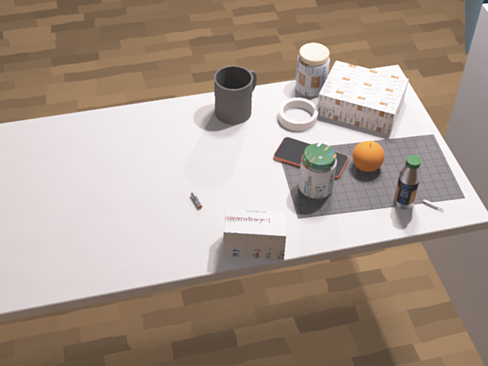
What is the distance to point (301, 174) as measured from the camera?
168.0 cm

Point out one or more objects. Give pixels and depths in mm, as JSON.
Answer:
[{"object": "jar", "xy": [312, 69], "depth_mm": 1871}]

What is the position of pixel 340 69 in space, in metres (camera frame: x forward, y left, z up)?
(1.910, -0.236, 0.277)

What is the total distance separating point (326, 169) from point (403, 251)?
1.05 m

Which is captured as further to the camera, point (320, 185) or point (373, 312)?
point (373, 312)

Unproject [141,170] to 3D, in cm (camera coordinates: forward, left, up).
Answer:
(175.7, 23.1, 2.8)

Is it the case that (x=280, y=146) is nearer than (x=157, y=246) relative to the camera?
No

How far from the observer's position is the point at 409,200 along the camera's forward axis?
1.67m

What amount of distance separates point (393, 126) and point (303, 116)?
8.59 inches

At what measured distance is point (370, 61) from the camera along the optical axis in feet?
10.78

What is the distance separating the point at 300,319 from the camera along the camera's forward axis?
240.2 cm

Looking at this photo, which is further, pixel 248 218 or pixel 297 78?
pixel 297 78

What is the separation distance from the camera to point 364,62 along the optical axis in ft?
10.75

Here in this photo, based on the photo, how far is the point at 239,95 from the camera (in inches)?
71.00

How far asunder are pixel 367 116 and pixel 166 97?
141.0cm

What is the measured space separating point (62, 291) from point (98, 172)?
32.5 cm

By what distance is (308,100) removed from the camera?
6.219 feet

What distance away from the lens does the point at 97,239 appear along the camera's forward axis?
161.8 centimetres
